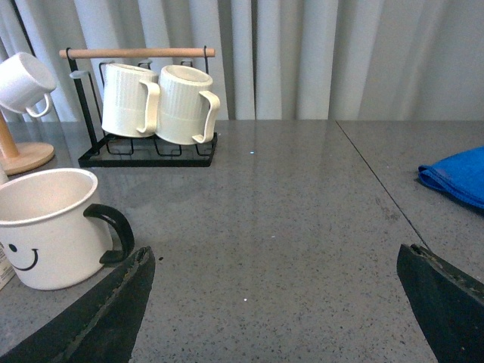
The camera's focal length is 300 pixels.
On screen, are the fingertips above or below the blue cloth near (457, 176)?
Below
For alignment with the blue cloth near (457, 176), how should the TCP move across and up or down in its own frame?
Right 0.281m, then down 0.121m
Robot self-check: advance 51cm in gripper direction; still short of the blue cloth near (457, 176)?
No
